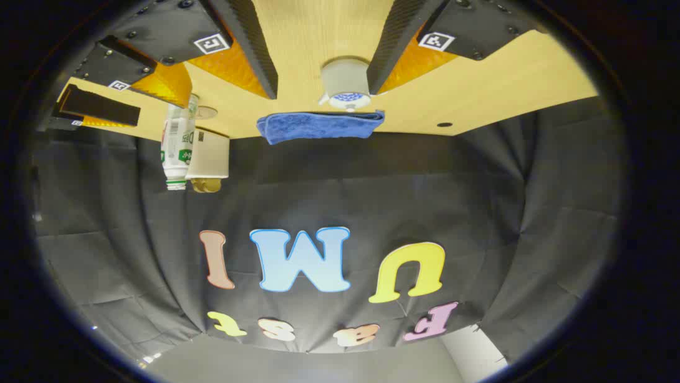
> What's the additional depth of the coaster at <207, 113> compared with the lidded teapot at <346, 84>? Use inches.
5.3 inches
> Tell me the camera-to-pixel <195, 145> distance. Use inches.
18.0 inches
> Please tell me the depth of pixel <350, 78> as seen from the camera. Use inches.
9.6 inches
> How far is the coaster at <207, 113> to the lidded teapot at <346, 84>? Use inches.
14.6 inches
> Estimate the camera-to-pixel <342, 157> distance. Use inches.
28.2 inches
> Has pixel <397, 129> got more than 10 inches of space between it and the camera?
yes
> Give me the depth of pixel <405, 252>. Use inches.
29.5 inches
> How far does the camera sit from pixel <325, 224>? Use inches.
28.6 inches
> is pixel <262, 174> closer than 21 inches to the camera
no
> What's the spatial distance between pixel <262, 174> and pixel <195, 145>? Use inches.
11.3 inches
